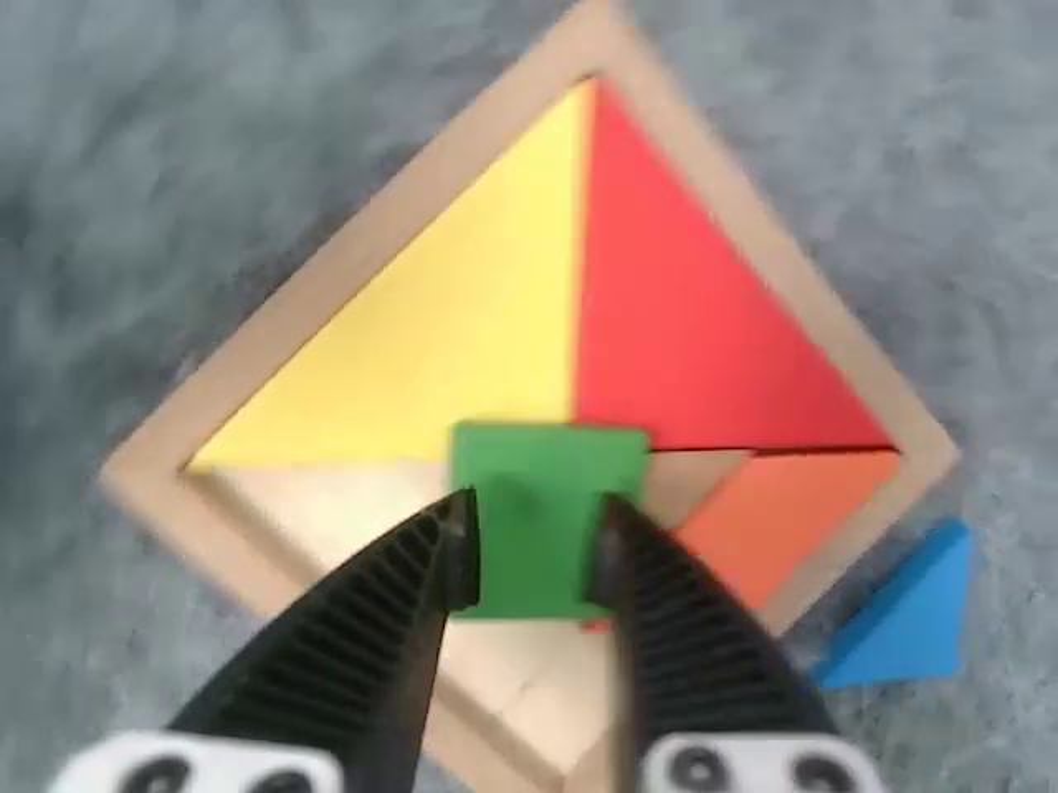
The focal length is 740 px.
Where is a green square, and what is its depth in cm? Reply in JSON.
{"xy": [546, 473], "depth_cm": 13.3}
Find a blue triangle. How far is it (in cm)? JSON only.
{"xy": [910, 612], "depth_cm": 16.3}
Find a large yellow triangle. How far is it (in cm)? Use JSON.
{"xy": [445, 346], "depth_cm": 13.7}
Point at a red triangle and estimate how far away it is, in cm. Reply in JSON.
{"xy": [695, 329], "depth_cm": 14.3}
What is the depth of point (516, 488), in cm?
13.3
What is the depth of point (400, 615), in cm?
9.2
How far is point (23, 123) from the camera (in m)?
0.127
